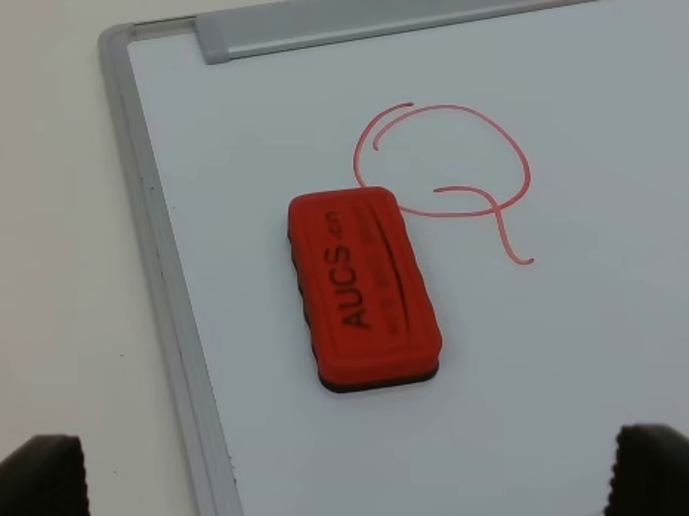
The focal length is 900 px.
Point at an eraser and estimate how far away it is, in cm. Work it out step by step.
Position in the image: (362, 290)
Endpoints: (304, 300), (421, 275)
Apparent span = √((421 - 304)² + (300 - 275)²) = 120 px
Physical span ≈ 5.9 cm
Depth = focal length × physical span / apparent span = 900 × 5.9 / 120 = 44.2 cm
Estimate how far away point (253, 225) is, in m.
0.48
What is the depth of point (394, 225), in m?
0.46
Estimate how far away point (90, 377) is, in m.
0.42
